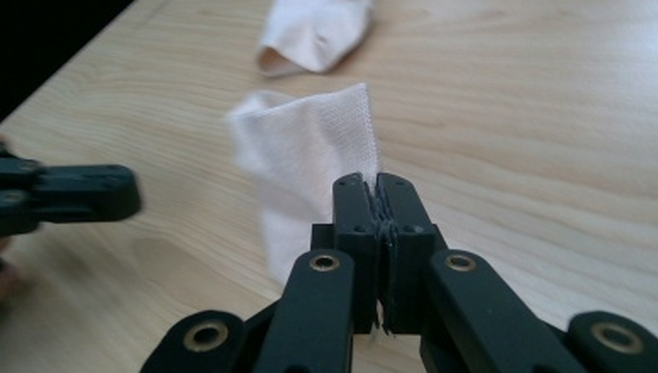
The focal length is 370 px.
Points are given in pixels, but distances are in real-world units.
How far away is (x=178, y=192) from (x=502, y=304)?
220 mm

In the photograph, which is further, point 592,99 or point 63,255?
point 63,255

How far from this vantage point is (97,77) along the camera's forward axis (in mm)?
394

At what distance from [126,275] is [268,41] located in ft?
0.567

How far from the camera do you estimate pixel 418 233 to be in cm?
7.6

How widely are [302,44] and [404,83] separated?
83 millimetres

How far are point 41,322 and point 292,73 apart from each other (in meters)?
0.220

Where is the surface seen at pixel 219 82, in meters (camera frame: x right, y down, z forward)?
(-0.088, -0.084, 0.298)

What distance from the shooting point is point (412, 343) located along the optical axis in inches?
5.46

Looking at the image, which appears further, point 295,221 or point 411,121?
point 411,121

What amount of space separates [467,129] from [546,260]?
7.5cm

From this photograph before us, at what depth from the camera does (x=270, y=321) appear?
6.3 centimetres

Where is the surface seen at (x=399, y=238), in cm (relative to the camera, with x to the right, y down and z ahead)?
(1.5, 1.1, 7.6)

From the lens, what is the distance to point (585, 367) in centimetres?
5.3

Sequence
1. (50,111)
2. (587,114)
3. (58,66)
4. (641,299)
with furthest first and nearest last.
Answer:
(58,66) > (50,111) > (587,114) > (641,299)

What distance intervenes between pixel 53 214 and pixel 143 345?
0.075 meters

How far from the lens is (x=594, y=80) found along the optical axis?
0.173 meters

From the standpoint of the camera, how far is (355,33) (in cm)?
24.1

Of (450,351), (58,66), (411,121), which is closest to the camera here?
(450,351)

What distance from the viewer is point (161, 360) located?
2.03 inches

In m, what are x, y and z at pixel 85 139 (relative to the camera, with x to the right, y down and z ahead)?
(-0.212, -0.041, 0.325)

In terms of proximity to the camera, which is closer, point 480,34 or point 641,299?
point 641,299

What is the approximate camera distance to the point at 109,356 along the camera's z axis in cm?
18.8
